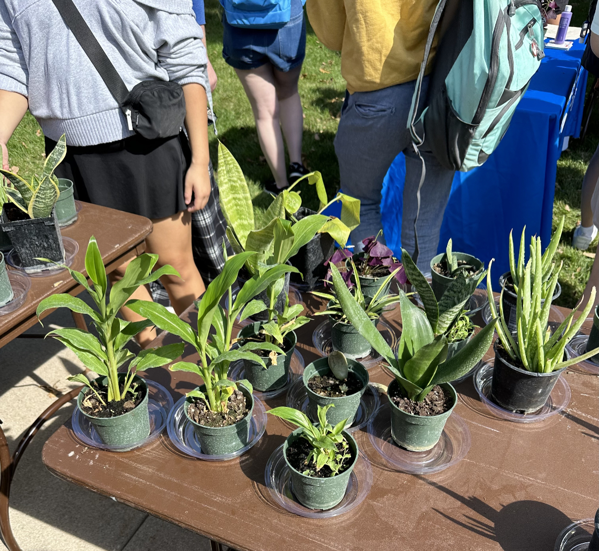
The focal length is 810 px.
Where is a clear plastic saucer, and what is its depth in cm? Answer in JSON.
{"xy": [291, 504], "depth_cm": 115.0}
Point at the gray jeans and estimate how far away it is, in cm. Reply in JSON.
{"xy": [374, 158], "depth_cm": 192.8}
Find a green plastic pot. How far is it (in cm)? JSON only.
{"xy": [320, 486], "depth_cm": 110.5}
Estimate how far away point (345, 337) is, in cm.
137.9
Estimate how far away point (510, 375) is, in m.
1.269
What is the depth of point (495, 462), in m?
1.217
